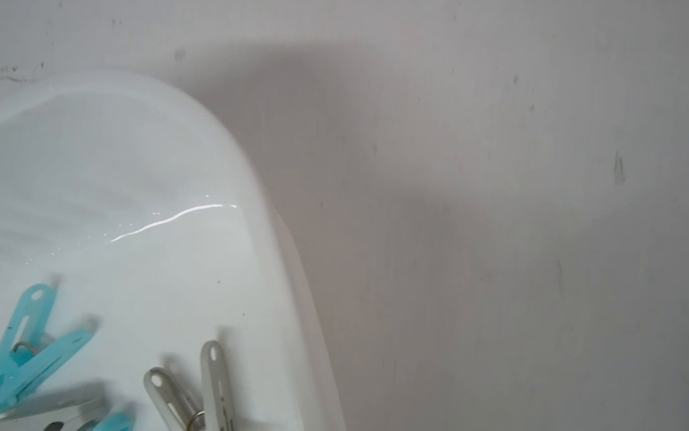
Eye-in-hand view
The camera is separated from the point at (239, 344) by 13.6 centimeters.
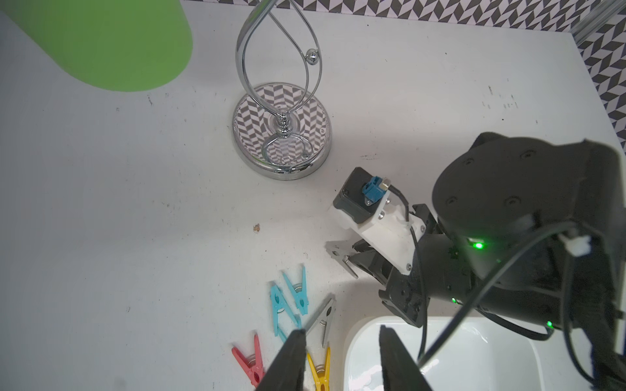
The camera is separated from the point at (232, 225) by 30.5 centimeters.
